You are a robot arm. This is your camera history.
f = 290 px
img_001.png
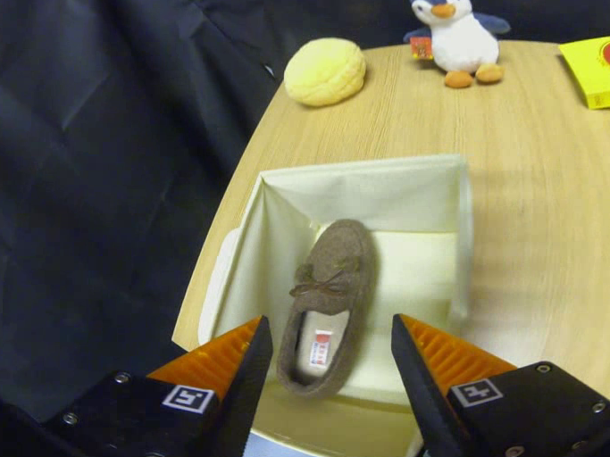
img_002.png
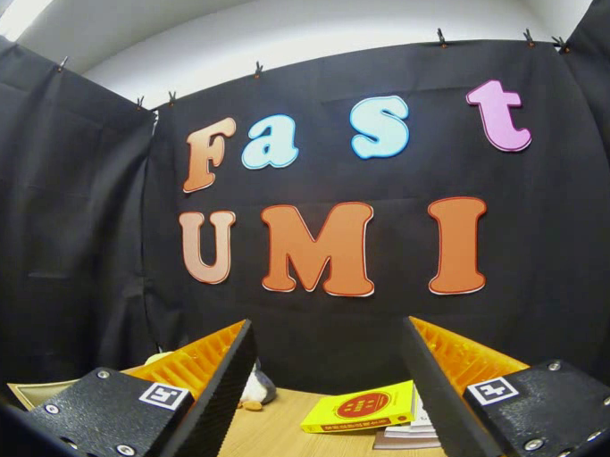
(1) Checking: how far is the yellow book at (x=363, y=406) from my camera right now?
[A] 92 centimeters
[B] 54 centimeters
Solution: B
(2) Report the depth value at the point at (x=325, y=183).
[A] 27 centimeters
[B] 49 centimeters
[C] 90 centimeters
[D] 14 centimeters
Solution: C
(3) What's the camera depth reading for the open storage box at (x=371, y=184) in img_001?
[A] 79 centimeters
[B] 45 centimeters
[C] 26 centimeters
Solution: C
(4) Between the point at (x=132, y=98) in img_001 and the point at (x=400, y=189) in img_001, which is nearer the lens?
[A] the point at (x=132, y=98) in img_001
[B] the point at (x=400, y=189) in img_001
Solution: B
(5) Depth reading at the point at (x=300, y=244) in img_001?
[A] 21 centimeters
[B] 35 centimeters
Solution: B
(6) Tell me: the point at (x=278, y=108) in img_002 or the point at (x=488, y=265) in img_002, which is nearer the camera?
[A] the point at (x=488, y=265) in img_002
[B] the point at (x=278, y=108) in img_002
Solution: A
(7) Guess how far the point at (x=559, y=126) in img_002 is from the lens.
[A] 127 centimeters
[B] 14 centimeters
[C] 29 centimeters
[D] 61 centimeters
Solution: D
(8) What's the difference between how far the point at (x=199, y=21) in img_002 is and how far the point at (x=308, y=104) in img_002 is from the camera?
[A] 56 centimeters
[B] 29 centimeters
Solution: A
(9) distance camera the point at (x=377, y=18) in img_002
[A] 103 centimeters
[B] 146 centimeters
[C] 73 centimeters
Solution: A
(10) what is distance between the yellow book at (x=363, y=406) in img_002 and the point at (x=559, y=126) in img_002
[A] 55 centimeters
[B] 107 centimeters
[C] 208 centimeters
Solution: B
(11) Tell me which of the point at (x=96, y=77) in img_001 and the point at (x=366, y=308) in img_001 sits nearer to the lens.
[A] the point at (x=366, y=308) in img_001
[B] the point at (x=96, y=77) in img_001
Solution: A
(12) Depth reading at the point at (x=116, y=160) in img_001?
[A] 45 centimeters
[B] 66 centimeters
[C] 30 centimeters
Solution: B
